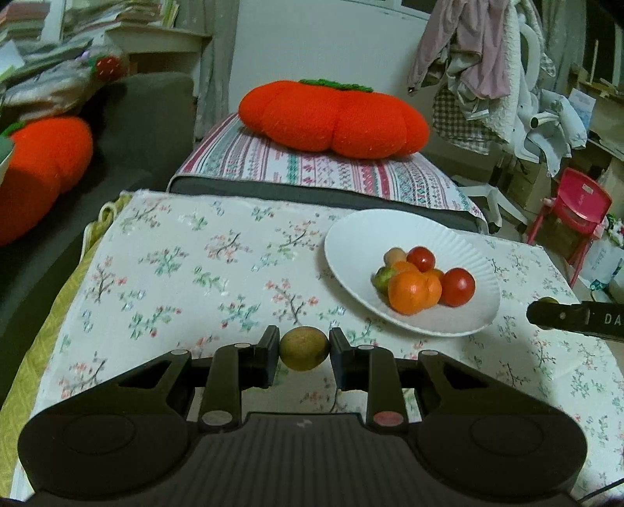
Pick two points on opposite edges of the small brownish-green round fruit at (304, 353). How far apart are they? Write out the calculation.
Real span ≈ 2.2 cm
Endpoints: (304, 326), (304, 371)
Span in the image = 371 - 326 = 45 px
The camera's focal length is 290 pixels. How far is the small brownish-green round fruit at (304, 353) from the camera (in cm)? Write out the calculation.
Depth = focal length · real span / span in the image = 290 · 2.2 / 45 = 14.2 cm
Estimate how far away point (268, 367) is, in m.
0.106
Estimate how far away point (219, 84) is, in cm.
146.8
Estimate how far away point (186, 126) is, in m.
0.521
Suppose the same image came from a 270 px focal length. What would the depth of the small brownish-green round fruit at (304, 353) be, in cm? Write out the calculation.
Depth = focal length · real span / span in the image = 270 · 2.2 / 45 = 13.2 cm
